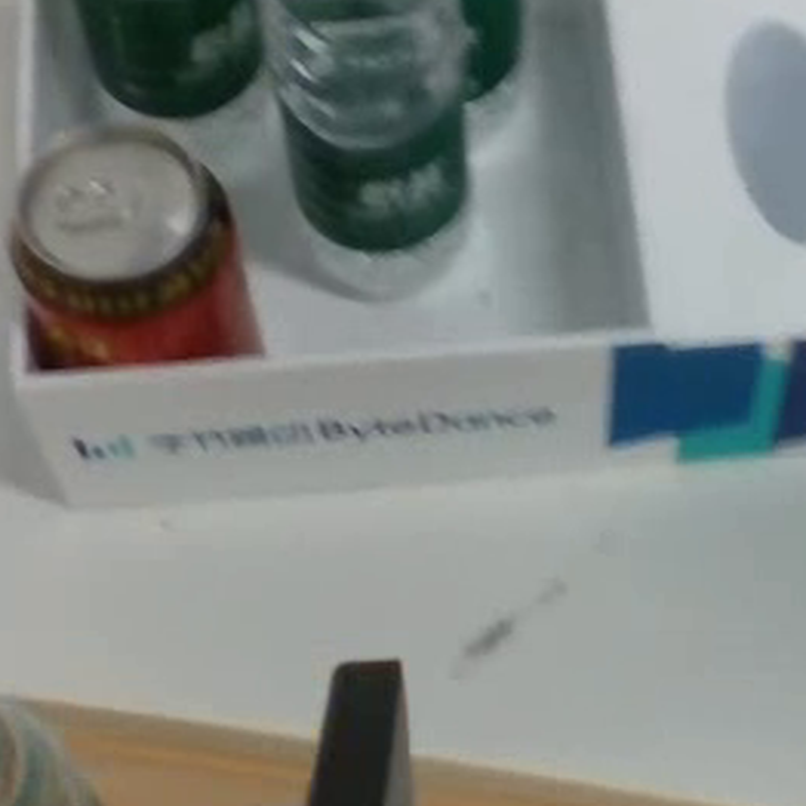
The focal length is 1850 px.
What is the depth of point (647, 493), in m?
0.616
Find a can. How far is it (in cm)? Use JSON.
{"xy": [127, 244], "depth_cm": 52.4}
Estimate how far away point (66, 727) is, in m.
0.572
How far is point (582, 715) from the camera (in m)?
0.579
